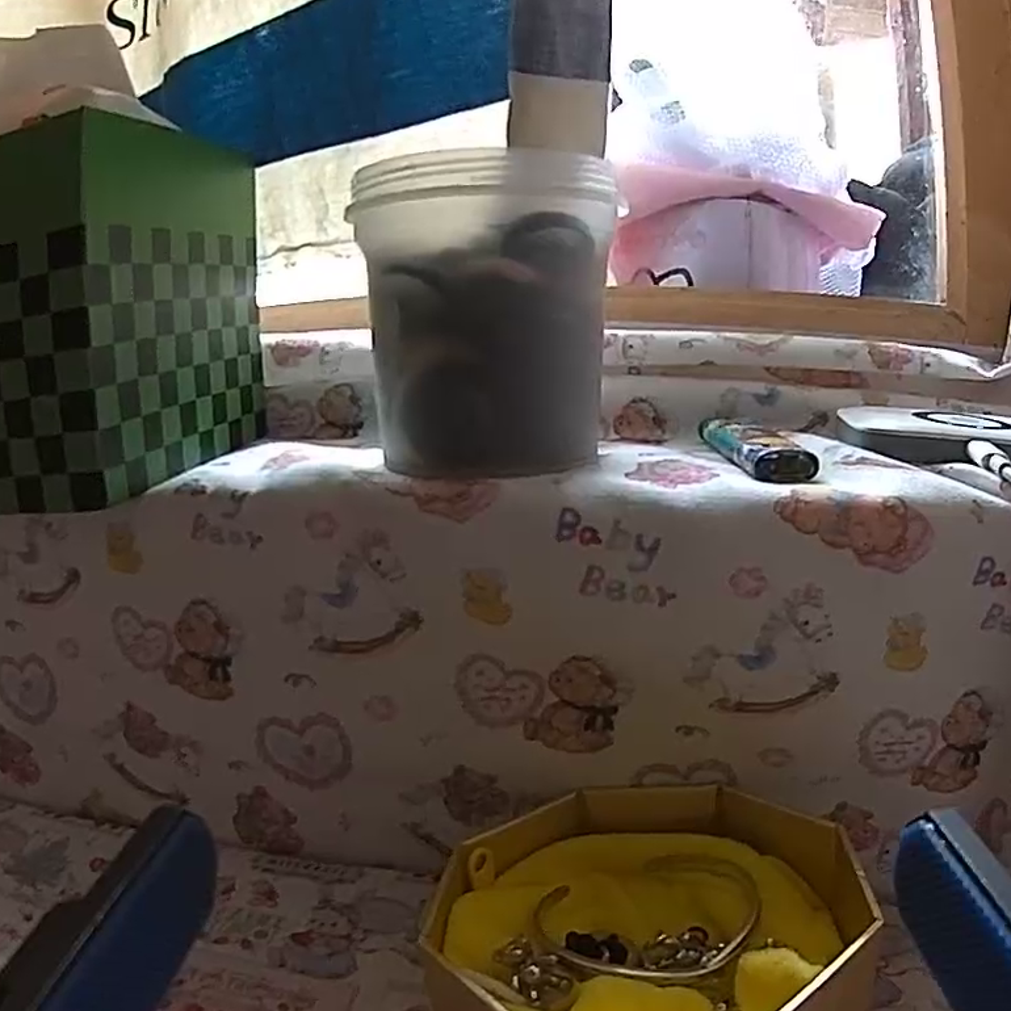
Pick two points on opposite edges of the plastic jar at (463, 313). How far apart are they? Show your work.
True span ≈ 7.6 cm
Endpoints: (372, 313), (602, 313)
Span in the image = 602 − 372 = 230 px
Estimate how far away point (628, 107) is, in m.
0.389
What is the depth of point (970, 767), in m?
0.251
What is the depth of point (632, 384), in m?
0.333
